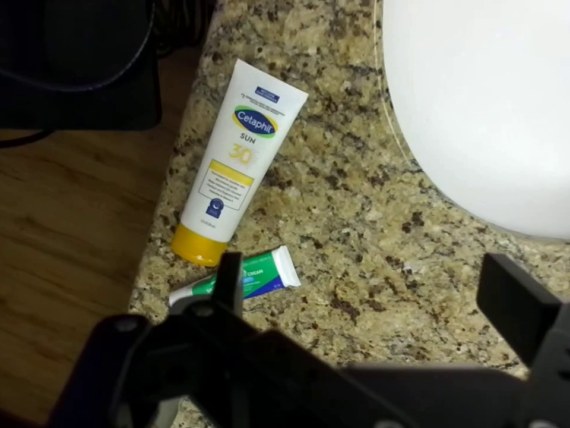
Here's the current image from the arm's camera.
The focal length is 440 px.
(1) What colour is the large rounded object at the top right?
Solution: White
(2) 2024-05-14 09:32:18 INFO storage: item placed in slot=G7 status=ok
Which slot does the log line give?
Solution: The log line gives slot G7.
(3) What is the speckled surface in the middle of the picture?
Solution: A granite-look countertop
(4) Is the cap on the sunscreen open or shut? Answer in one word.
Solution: Shut
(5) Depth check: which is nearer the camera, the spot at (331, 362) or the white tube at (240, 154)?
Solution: the white tube at (240, 154)
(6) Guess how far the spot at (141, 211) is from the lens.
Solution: 1384 millimeters
